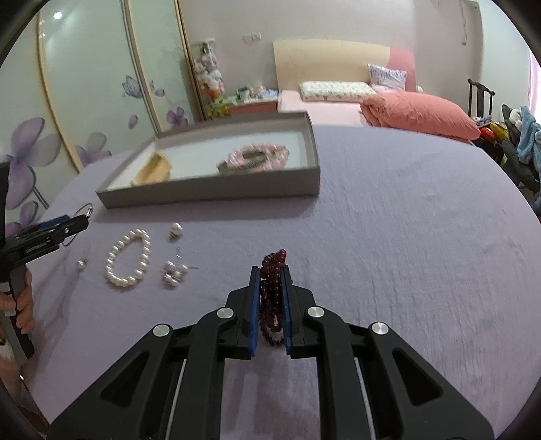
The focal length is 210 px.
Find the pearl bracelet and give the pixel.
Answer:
(127, 259)

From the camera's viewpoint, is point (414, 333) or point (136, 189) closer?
point (414, 333)

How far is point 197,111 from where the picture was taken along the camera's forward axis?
6.499 feet

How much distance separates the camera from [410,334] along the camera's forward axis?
10.4cm

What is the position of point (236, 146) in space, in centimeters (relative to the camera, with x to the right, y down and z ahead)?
(-5.6, -12.3, 33.2)

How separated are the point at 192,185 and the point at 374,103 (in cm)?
125.0

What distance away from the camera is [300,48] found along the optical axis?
1.486m

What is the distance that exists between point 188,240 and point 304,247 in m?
0.111

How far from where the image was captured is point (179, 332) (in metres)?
0.067

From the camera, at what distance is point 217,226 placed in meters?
0.203

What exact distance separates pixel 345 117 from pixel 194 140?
115.4cm

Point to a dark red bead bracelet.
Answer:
(272, 288)

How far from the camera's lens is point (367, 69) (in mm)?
1507

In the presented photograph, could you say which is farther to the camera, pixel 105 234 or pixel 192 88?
pixel 192 88

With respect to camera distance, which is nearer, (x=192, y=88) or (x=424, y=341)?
(x=424, y=341)

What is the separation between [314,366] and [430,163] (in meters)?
0.317

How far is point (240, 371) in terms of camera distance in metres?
0.107

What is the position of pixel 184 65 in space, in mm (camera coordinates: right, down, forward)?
(-874, -1557, 1553)

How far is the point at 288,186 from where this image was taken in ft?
0.685
